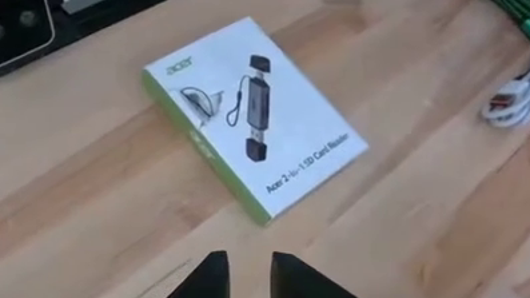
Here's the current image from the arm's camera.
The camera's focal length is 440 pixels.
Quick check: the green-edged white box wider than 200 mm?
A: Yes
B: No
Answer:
B
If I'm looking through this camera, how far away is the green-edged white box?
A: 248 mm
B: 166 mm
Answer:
A
